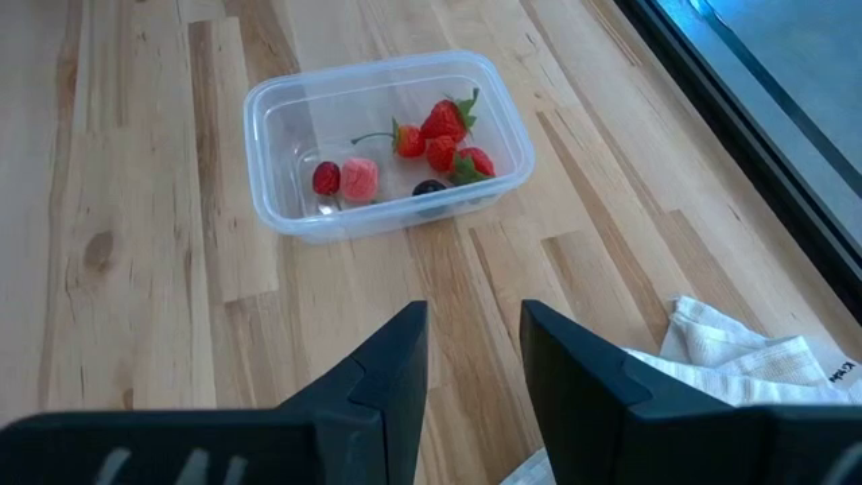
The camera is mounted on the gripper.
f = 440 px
What's the camera depth reading for the white cloth, in cm? Return JSON. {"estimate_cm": 25.2}
how long the tupperware in real life
(Unit: cm) Return JSON. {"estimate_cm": 18.1}
Looking at the picture, what's the actual width of the tupperware, in cm? Return JSON. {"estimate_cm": 11.9}
The tupperware — depth, in cm? Return JSON. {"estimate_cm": 31.7}
